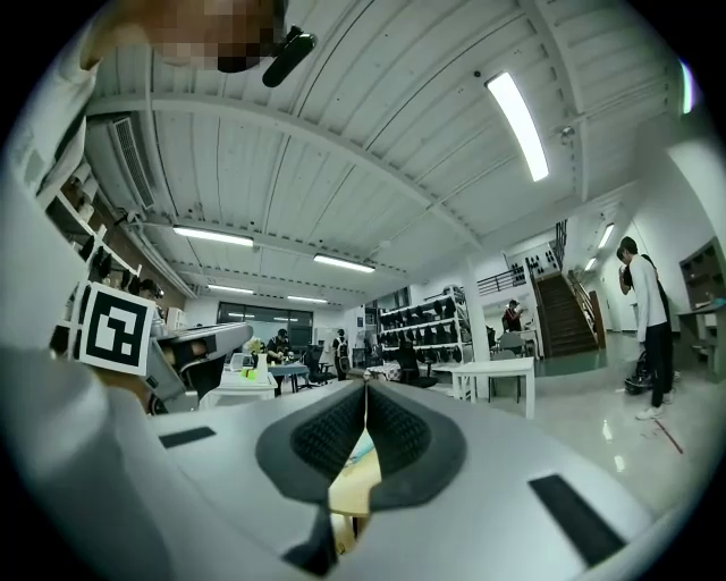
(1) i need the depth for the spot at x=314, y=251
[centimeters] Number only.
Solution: 300.4
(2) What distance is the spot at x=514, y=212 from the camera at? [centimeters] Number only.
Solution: 213.3
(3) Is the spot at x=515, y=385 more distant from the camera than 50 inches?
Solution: yep
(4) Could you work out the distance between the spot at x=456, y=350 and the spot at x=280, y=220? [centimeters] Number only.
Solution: 343.6
